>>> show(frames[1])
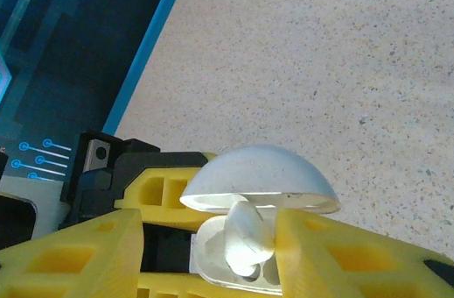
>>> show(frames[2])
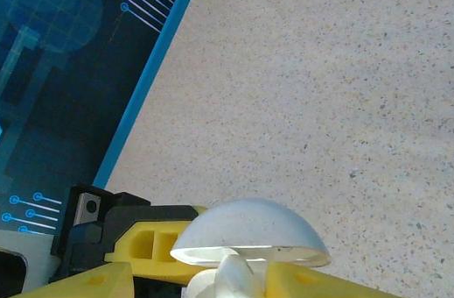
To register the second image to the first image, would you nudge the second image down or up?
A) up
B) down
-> A
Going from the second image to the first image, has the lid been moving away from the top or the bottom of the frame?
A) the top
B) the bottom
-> B
